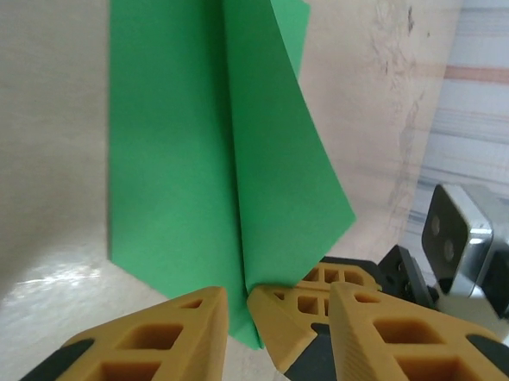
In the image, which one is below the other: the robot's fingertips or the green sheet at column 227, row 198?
the robot's fingertips
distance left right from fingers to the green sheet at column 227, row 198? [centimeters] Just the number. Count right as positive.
-2.1
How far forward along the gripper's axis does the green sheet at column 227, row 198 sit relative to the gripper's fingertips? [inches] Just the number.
2.4
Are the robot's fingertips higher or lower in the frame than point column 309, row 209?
lower
